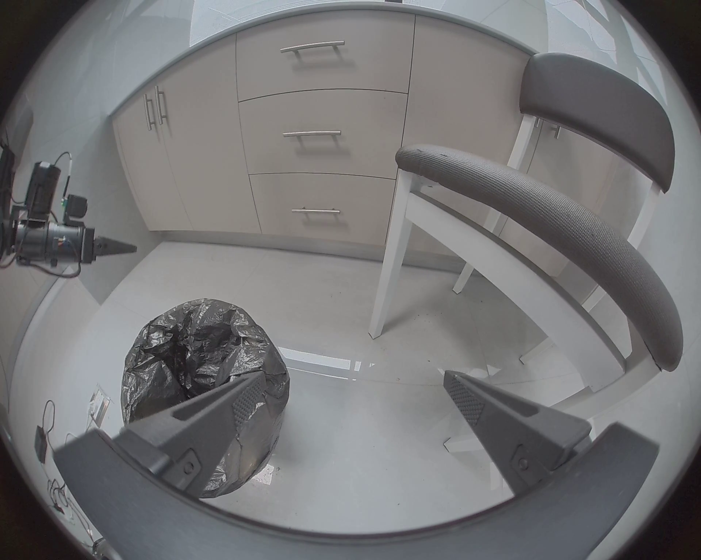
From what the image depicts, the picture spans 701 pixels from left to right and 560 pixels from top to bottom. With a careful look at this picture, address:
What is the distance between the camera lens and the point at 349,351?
47.6cm

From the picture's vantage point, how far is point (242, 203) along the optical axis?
579 mm

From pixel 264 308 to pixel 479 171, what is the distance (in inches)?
23.83

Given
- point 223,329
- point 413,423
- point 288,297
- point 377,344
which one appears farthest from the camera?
point 288,297

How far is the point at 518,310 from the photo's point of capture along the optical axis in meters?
0.590

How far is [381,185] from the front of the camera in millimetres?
492

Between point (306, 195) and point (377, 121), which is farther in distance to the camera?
point (306, 195)

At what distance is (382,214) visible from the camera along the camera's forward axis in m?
0.555

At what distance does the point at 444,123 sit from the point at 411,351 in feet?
1.944

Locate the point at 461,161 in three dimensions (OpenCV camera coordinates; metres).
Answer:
(0.102, -0.110, 0.141)

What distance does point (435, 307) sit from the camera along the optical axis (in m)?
0.592

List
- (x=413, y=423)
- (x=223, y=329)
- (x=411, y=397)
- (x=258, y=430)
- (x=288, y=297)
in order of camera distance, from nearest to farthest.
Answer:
(x=258, y=430), (x=223, y=329), (x=413, y=423), (x=411, y=397), (x=288, y=297)

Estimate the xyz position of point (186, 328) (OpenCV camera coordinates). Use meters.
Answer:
(-0.262, 0.077, 0.235)

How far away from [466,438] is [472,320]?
1.198ft

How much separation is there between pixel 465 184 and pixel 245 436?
1.063 ft

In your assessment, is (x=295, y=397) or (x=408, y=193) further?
(x=295, y=397)

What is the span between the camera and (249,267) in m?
0.693

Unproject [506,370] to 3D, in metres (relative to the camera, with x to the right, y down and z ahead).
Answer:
(0.457, 0.265, 0.423)

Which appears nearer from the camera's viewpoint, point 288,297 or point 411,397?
point 411,397

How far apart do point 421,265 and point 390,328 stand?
33.0 cm

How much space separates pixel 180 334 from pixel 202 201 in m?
0.603

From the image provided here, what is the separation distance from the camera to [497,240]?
15.8 centimetres

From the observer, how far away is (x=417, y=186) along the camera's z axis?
23.5 cm
